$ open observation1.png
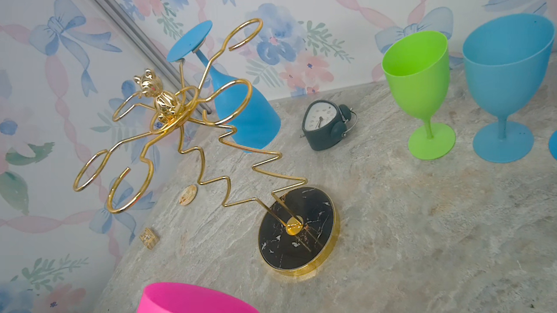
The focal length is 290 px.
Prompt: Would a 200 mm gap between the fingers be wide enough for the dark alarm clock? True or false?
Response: True.

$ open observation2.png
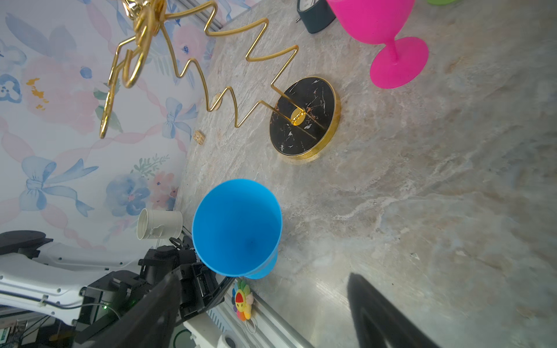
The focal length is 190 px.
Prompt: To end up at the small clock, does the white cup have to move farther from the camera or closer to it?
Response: Closer.

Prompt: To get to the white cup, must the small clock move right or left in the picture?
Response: Left.

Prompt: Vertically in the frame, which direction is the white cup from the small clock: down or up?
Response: Down.

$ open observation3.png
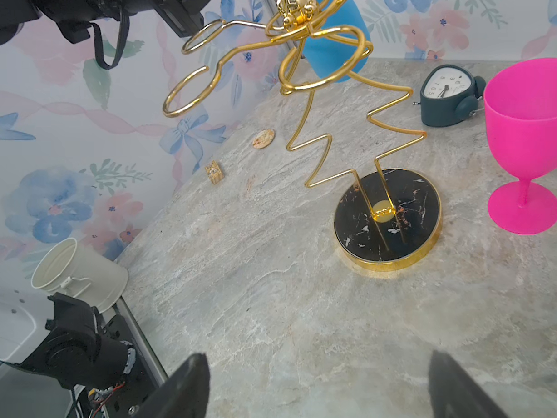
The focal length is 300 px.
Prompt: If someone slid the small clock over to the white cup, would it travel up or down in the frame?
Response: Down.

